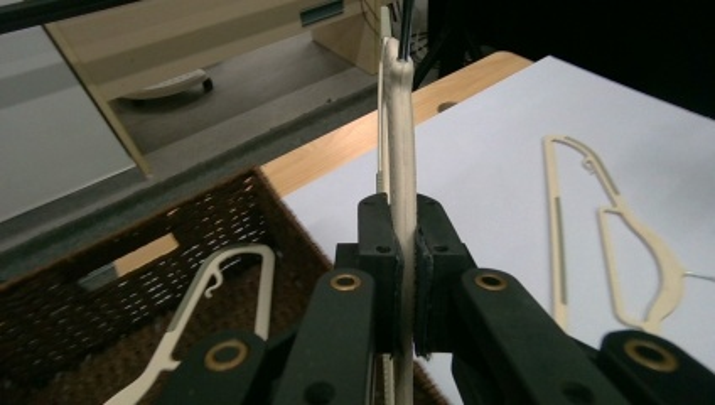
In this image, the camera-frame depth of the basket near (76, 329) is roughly 319 millimetres.
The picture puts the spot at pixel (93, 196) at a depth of 1318 millimetres.
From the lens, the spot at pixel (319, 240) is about 426 millimetres away.
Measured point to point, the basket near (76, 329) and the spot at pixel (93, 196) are 1231 millimetres apart.
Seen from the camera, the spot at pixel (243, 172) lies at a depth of 335 millimetres.
